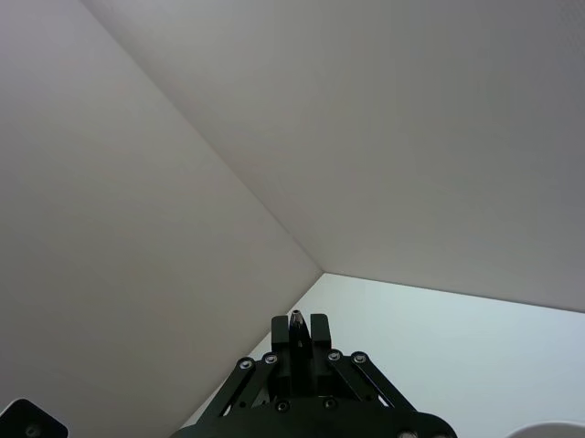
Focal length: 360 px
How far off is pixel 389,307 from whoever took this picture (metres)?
0.613 metres
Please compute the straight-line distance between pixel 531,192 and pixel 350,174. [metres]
0.225 metres
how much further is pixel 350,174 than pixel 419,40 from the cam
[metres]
0.221 metres
